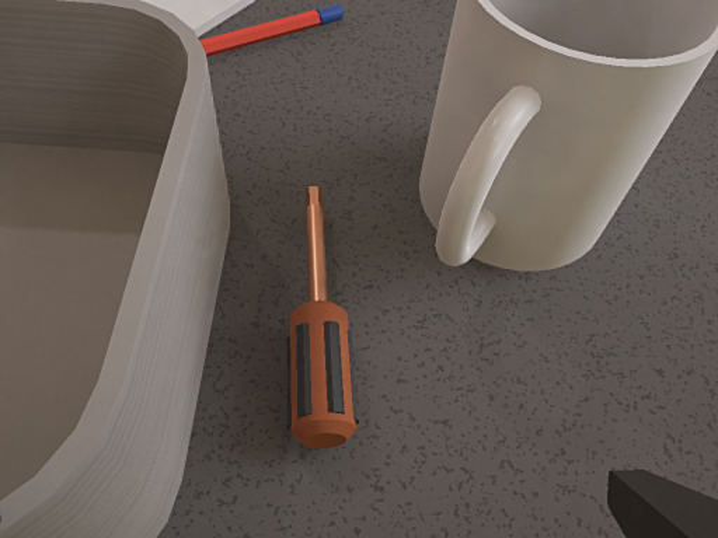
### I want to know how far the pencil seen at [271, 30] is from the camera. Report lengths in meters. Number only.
0.30

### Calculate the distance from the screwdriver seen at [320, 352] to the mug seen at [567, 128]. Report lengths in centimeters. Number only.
10

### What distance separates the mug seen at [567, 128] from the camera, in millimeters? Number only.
178

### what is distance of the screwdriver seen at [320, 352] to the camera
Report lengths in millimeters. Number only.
189

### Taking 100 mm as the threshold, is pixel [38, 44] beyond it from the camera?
yep

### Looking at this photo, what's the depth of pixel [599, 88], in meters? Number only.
0.17

